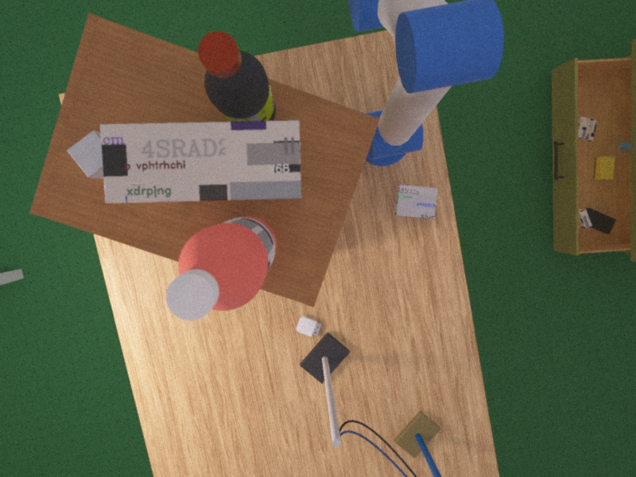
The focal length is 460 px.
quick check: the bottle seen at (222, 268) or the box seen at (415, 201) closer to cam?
The bottle.
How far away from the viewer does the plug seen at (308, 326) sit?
1.044 m.
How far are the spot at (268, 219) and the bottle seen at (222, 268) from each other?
0.252 m.
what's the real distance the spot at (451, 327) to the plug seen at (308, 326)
0.335 m.
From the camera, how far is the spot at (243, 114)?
0.440 m.
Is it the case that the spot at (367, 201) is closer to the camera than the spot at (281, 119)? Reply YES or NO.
NO.
